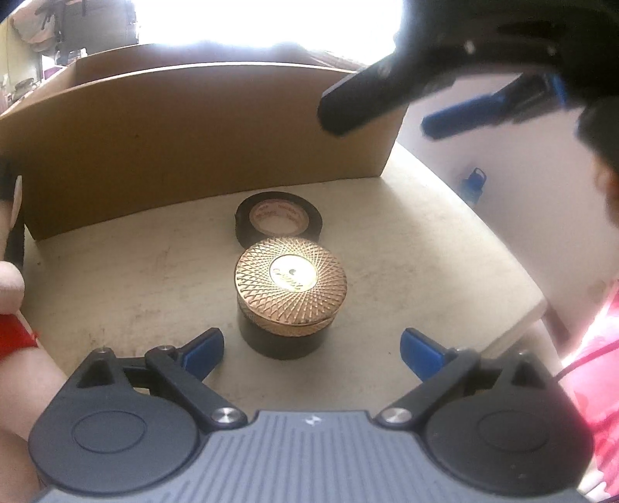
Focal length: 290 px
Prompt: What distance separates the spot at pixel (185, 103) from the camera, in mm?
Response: 182

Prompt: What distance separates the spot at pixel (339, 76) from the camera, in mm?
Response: 222

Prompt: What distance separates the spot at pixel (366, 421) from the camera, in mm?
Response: 58

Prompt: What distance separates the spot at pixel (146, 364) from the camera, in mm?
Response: 84

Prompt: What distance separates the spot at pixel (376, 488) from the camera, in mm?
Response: 39

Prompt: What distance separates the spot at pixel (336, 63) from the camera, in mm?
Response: 334

